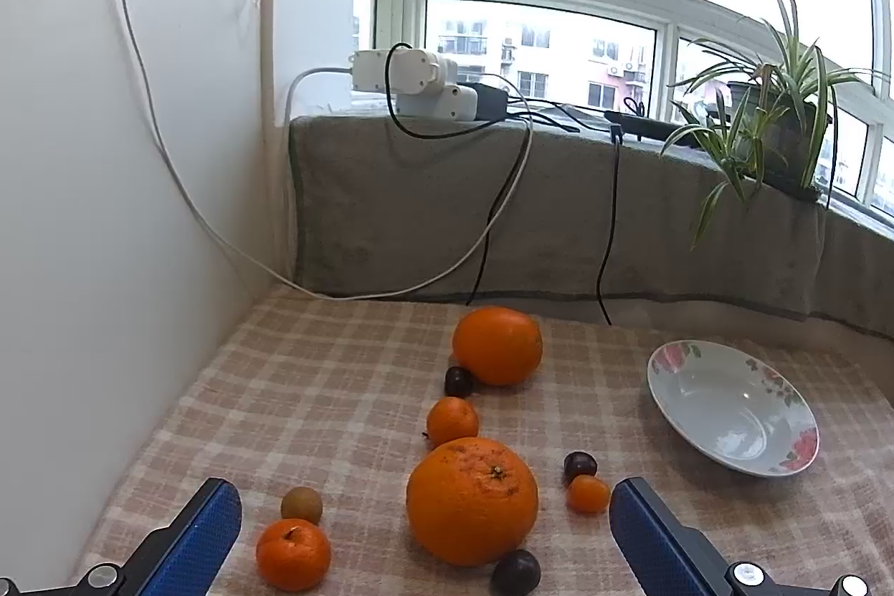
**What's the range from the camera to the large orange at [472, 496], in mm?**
213 millimetres from the camera.

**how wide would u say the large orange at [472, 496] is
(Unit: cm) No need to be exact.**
That'd be about 7 centimetres.

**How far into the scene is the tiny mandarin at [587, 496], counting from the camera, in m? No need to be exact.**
Close to 0.25 metres.

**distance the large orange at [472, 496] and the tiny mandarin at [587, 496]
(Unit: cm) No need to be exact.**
Around 9 centimetres.

